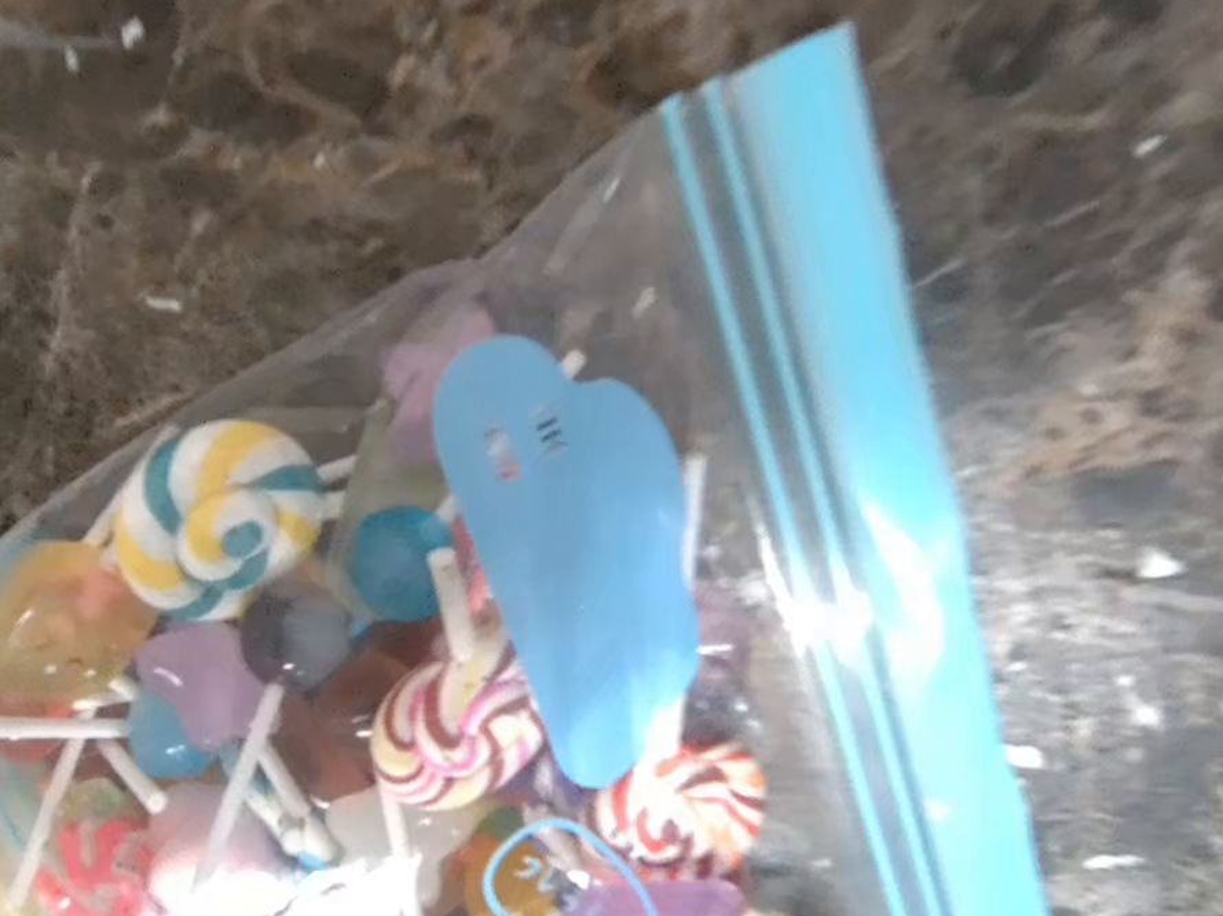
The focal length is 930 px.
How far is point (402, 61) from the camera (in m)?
0.117
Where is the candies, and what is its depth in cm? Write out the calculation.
Location: (218, 513)
Edges: (132, 593), (298, 442)
Size in the image = √((298 − 132)² + (593 − 442)²) = 224 px
True size ≈ 2.8 cm
Depth = focal length × true size / size in the image = 930 × 2.8 / 224 = 11.6 cm
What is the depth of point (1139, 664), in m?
0.135
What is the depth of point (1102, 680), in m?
0.137
